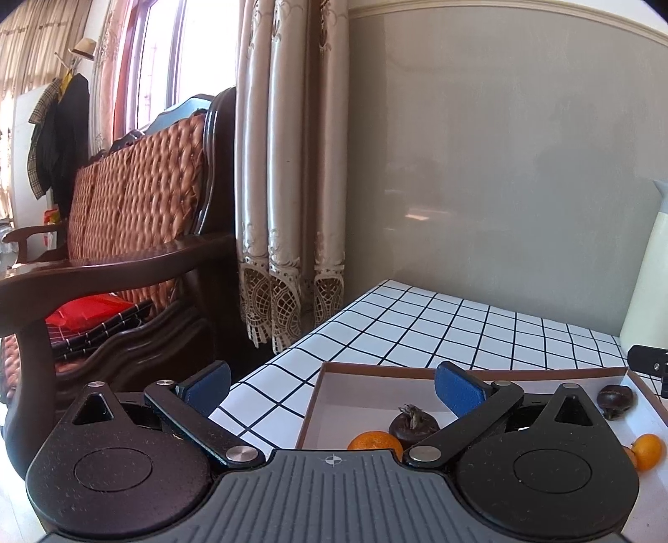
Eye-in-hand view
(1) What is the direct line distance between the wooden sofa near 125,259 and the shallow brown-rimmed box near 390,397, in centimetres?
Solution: 45.2
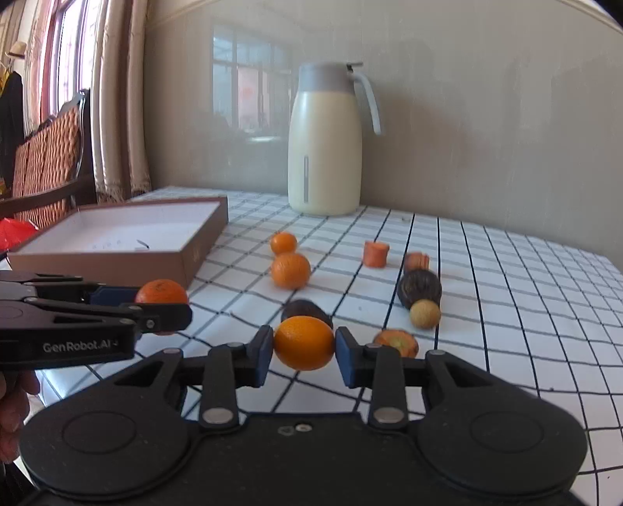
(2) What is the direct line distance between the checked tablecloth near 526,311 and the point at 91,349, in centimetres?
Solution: 37.1
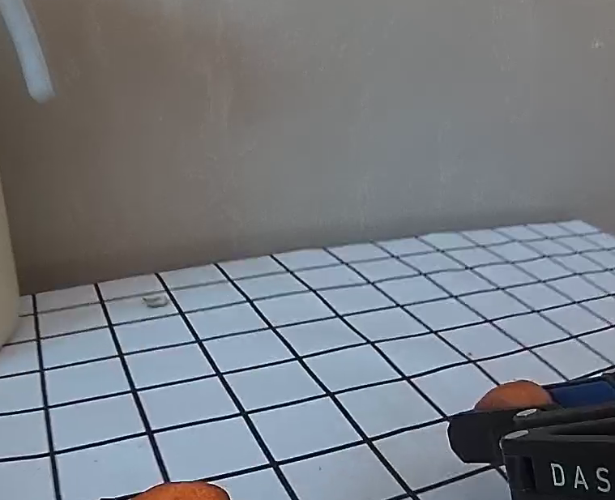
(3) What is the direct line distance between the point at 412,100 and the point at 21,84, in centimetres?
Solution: 33.1
